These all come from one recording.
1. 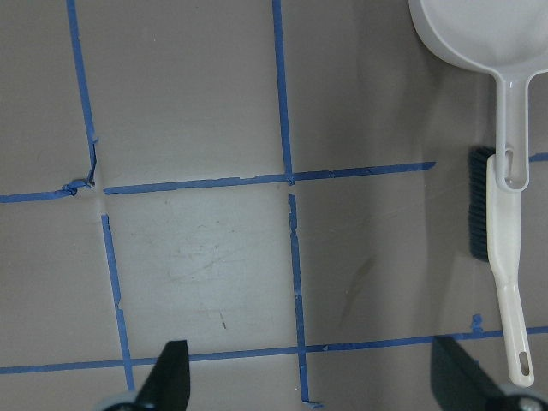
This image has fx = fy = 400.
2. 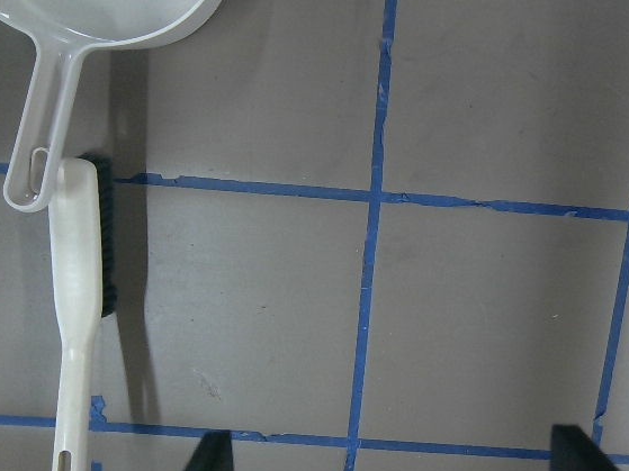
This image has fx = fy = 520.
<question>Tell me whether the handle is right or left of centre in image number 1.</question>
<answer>Right</answer>
